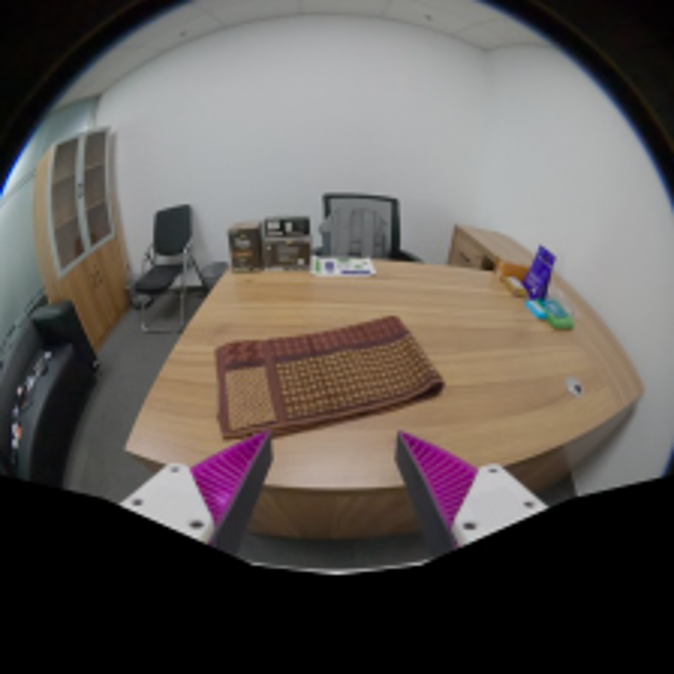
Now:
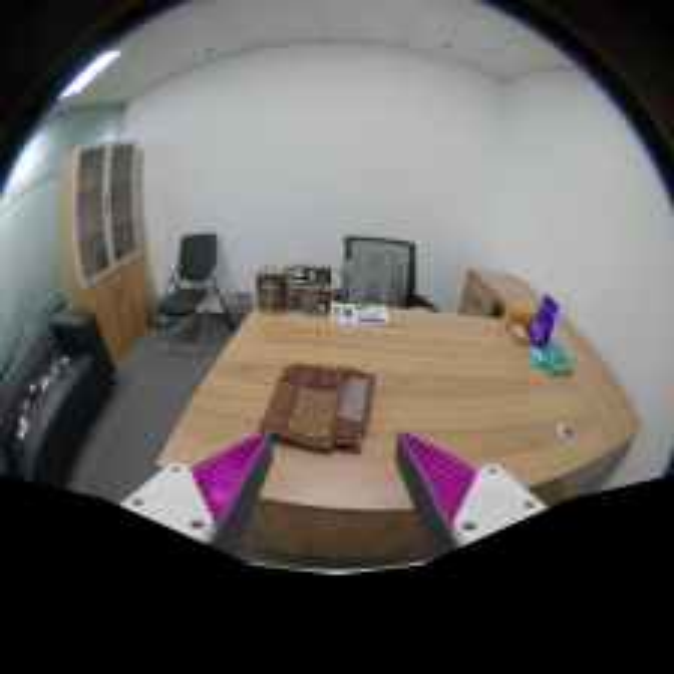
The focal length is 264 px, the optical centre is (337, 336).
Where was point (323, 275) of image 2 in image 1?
[301, 225]
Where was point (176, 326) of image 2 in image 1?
[154, 305]
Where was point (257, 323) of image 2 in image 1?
[231, 282]
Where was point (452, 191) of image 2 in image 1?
[434, 148]
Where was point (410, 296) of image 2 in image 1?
[395, 251]
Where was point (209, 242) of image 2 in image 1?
[182, 214]
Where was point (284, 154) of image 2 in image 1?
[257, 119]
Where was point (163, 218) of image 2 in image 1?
[137, 196]
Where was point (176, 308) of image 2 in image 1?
[152, 285]
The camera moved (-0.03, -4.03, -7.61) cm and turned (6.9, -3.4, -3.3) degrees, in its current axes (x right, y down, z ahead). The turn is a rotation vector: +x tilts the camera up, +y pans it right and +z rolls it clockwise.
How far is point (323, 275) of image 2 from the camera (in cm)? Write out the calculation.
Same point in image 1: (301, 225)
Lens distortion: too large to triangulate
Estimated depth ~ 81.6 cm
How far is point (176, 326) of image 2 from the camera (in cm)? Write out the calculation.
Same point in image 1: (154, 305)
Lens distortion: too large to triangulate
Estimated depth ~ 212.5 cm
